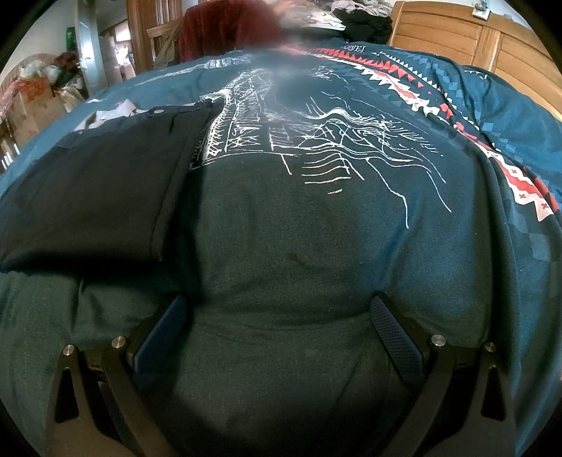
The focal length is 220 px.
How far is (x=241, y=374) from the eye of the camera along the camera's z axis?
0.251 ft

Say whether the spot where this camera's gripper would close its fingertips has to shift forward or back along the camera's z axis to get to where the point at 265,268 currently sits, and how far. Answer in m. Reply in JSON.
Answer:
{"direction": "back", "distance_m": 0.031}

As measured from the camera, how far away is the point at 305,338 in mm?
87

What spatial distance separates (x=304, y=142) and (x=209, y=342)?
0.149 m

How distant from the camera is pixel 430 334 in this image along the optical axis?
0.063m

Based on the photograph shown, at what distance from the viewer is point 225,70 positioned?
1.305ft

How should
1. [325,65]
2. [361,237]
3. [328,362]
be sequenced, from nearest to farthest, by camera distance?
[328,362], [361,237], [325,65]

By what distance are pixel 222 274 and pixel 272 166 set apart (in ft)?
0.252

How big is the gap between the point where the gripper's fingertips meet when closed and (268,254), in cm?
4.0

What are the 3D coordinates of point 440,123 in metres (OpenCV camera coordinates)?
(0.210, -0.147, 0.199)

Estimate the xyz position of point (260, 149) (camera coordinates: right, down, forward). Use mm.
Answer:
(-15, -63, 150)

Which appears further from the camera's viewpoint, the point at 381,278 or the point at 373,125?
the point at 373,125

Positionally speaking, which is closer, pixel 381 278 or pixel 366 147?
pixel 381 278

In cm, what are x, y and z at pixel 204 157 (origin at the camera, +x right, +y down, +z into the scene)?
(-5.9, -6.0, 15.2)

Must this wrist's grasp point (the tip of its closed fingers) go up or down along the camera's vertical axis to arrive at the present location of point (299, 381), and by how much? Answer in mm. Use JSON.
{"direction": "down", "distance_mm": 23}

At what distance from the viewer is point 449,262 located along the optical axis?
8.5cm

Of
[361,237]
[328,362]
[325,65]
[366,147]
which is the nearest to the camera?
[328,362]

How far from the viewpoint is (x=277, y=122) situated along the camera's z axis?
181mm

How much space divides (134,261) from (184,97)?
0.334 m

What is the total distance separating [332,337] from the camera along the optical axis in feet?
0.283

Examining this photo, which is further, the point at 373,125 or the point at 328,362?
the point at 373,125

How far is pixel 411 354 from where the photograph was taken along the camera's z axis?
0.060m

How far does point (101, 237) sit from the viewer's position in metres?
0.093

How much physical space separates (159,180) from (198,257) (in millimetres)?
63

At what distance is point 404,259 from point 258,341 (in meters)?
0.078

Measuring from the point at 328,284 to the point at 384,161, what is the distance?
0.321 feet

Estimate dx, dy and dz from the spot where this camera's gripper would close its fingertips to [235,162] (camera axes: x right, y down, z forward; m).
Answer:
(-0.033, -0.087, 0.013)
